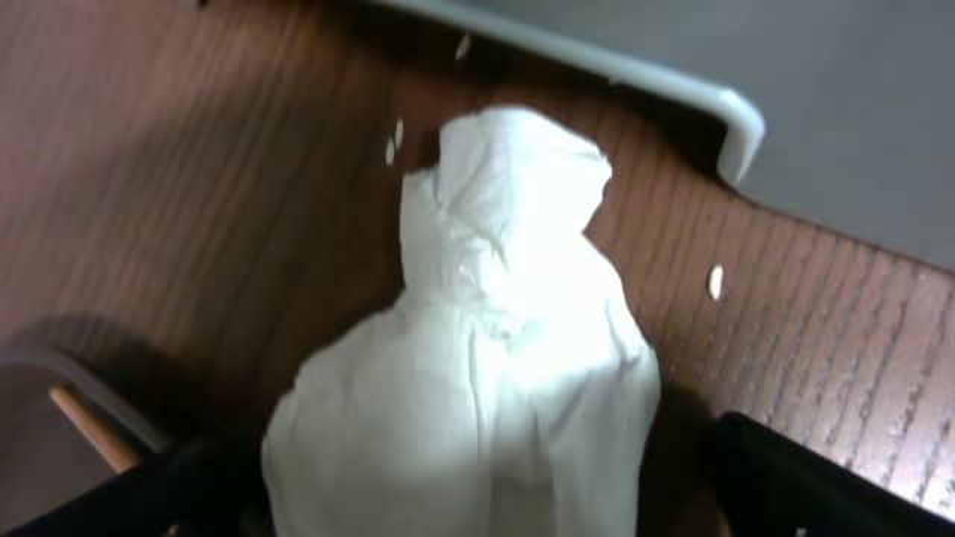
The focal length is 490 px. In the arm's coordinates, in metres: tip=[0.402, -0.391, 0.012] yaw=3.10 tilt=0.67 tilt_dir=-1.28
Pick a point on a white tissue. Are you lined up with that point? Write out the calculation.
White tissue: pixel (458, 427)
Where the gripper would land, going straight down: (476, 440)
Gap right in the picture ≈ 0.000 m
Gap up in the picture ≈ 0.005 m
Picture right, in the arm's axes = (cos(yaw), sin(yaw)) = (cos(3.10), sin(3.10)) = (-0.999, 0.042)
Picture up, in the arm's axes = (-sin(yaw), cos(yaw)) = (-0.042, -0.999)
Move = gap right * picture right + gap up * picture up = 0.000 * (-0.999, 0.042) + 0.005 * (-0.042, -0.999) = (0.000, -0.005) m
Goal = tip + move = (0.402, -0.391) + (0.000, -0.005) = (0.402, -0.396) m
Distance to move = sqrt(0.000^2 + (-0.005)^2) = 0.005 m
Lined up (within 0.02 m)? 0.005 < 0.02, so yes
